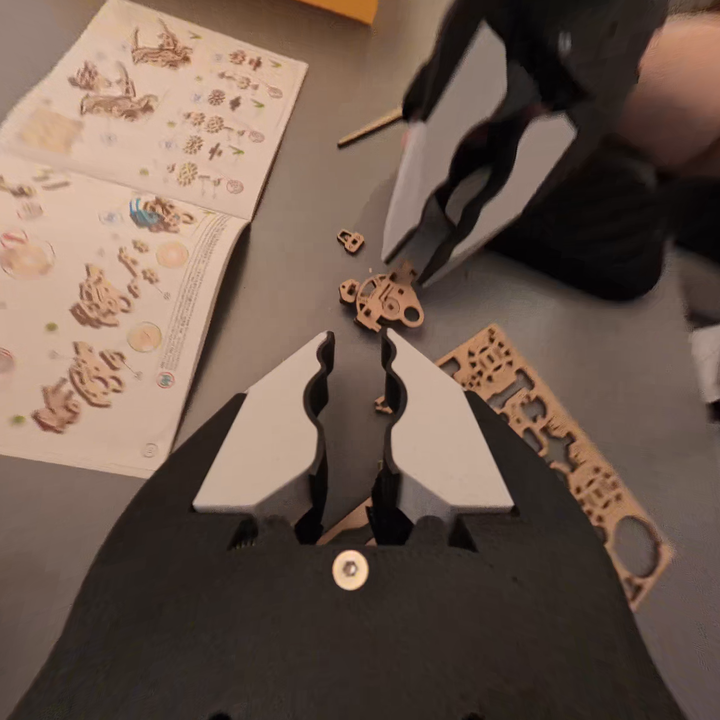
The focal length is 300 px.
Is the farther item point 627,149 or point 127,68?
point 627,149

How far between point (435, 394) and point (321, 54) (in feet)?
0.98

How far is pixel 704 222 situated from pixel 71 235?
192.7cm

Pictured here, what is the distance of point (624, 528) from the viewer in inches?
6.89

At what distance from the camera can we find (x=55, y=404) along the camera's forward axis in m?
0.14

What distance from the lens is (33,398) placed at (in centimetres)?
13.7

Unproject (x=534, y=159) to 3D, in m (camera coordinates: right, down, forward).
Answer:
(0.088, -0.100, 0.151)

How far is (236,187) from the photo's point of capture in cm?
18.9

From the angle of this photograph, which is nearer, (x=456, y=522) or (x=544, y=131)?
(x=456, y=522)

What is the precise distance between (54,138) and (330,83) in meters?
0.19

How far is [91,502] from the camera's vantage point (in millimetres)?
134

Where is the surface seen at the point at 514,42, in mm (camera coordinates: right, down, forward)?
(67, -137, 131)

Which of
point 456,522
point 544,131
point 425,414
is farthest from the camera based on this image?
point 544,131

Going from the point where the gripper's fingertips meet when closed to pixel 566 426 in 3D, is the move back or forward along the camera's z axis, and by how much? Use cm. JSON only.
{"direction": "forward", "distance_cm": 3.1}

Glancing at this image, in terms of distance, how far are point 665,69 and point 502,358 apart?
267mm

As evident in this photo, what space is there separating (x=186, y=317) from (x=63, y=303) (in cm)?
5.5

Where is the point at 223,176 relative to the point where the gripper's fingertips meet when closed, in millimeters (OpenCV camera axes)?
(-85, -101, 37)

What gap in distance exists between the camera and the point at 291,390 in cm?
9.5

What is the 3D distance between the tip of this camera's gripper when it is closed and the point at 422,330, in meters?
0.05

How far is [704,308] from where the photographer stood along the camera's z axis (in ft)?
1.32

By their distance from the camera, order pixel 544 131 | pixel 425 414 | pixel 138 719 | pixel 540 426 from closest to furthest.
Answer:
pixel 138 719 < pixel 425 414 < pixel 544 131 < pixel 540 426

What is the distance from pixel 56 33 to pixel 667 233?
450mm

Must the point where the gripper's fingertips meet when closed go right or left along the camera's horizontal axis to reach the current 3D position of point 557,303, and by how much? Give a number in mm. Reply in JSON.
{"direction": "right", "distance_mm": 142}

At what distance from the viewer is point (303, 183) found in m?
0.20

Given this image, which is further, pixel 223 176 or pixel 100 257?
pixel 223 176

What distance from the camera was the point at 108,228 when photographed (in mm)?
154

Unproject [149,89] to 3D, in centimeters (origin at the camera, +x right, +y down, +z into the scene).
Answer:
(-13.9, -17.9, 20.0)
